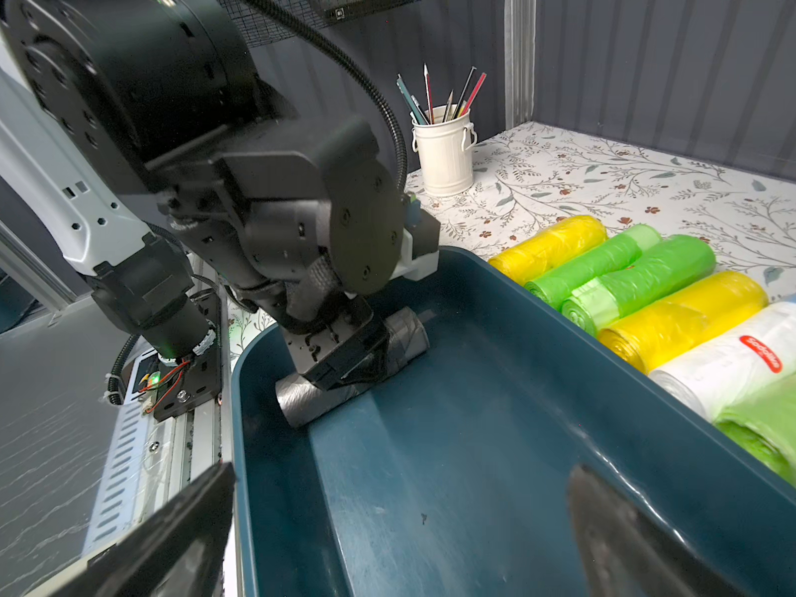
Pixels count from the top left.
**Which direction, right or left as seen by the camera, moves the bright green roll located at [612, 255] horizontally farther from the white roll located at [784, 339]?**
left

**Moving leftward in the image from the bright green roll located at [612, 255], is the gripper heading away from or toward the white roll located at [784, 339]?**
away from

